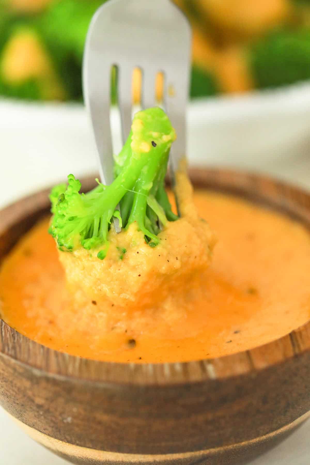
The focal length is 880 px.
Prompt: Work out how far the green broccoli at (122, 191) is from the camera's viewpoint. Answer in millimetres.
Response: 204

